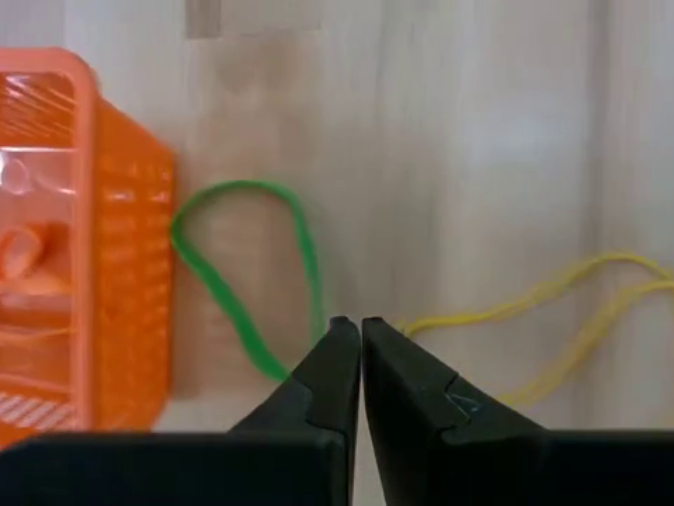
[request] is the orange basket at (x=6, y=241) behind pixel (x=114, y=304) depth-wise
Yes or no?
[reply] yes
